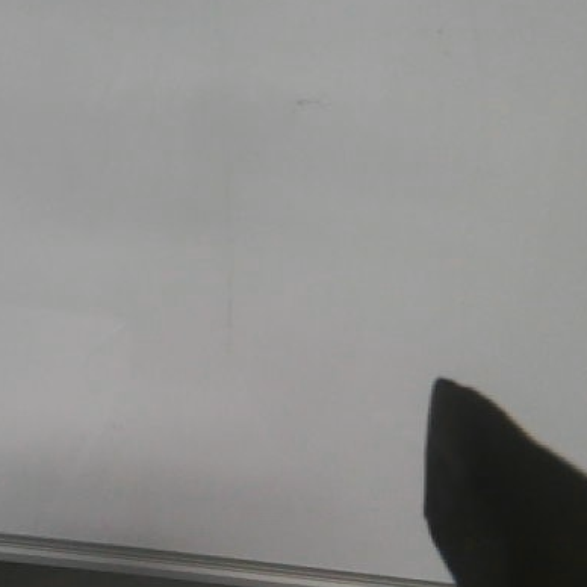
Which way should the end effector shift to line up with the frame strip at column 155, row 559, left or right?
left

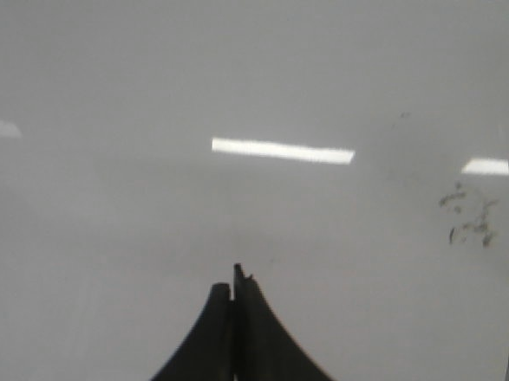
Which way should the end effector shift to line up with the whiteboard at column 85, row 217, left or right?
left

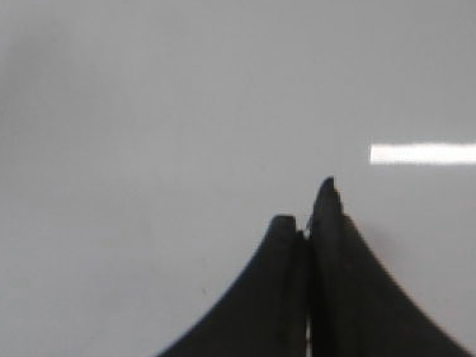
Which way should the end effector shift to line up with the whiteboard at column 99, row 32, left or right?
left

